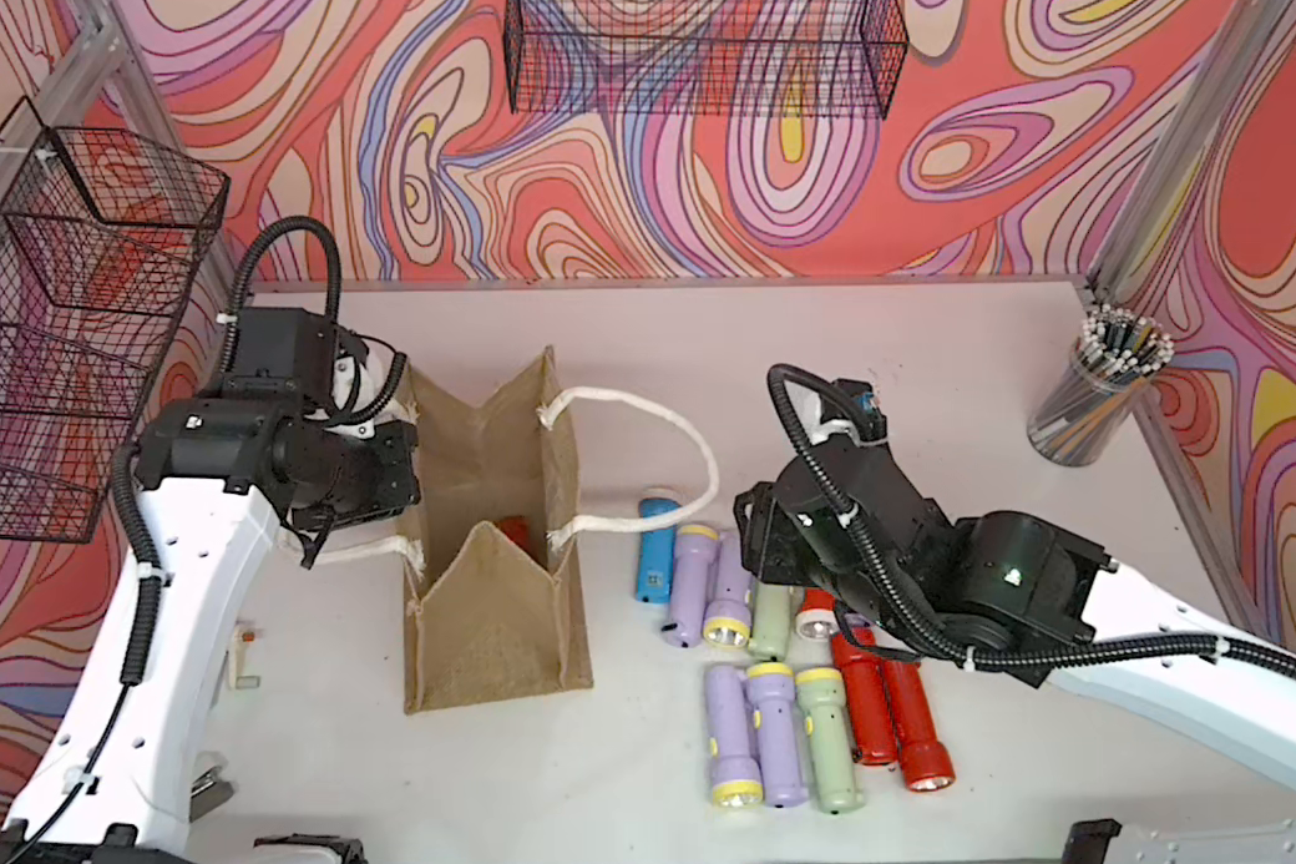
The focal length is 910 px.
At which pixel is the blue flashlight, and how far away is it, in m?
(656, 572), 0.933 m
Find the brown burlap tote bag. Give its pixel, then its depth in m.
(494, 597), 0.781 m
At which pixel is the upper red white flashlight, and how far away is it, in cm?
(811, 642), 90.4 cm
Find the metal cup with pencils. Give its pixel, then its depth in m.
(1115, 354), 0.919 m
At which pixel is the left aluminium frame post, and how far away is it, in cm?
(117, 20), 94.6 cm
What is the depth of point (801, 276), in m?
1.269
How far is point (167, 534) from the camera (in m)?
0.474
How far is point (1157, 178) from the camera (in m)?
1.126
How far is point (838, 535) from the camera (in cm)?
51.4
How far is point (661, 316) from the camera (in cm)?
127.8
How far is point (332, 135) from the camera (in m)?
1.088
